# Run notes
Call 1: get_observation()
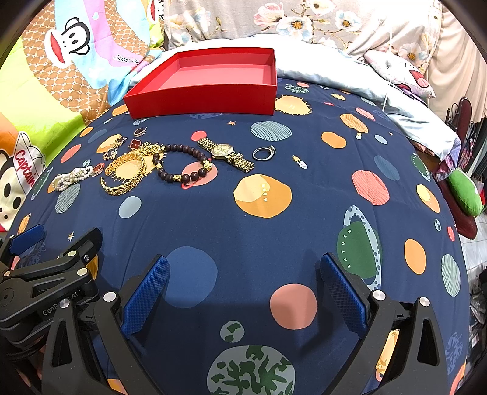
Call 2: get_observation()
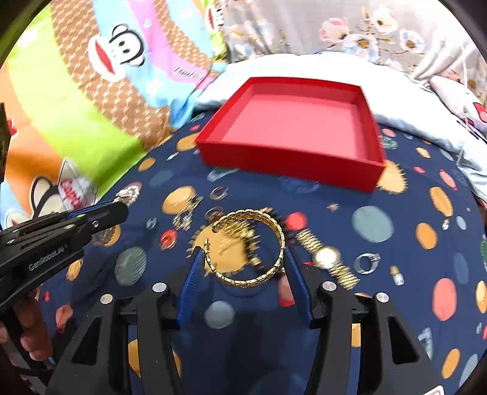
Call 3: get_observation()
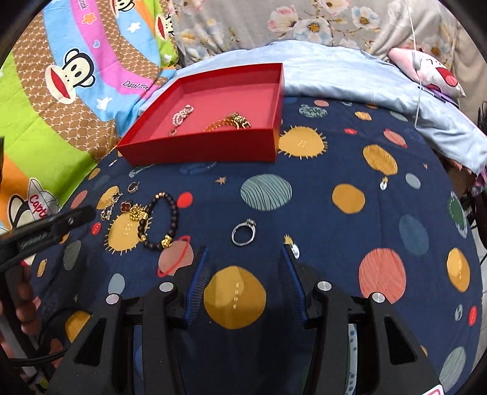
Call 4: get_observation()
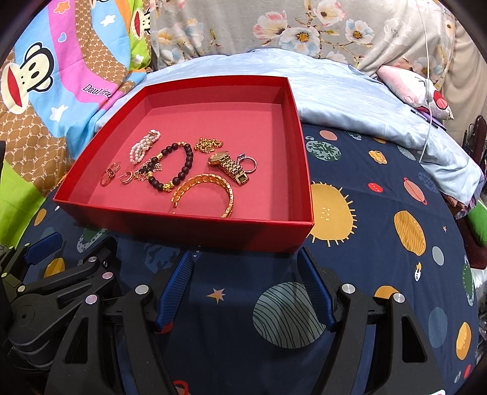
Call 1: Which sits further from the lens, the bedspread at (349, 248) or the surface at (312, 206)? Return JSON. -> {"value": "surface at (312, 206)"}
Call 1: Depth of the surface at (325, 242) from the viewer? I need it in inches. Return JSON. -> {"value_in": 5.0}
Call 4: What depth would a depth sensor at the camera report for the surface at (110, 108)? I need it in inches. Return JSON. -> {"value_in": 13.4}
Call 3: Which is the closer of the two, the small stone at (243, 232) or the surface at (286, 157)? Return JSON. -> {"value": "small stone at (243, 232)"}
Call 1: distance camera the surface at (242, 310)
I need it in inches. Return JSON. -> {"value_in": 4.0}
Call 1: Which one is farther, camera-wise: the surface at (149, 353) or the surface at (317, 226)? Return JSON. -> {"value": "surface at (317, 226)"}
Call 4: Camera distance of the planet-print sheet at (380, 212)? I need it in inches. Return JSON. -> {"value_in": 6.3}
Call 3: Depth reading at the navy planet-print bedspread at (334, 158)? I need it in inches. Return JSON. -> {"value_in": 7.8}
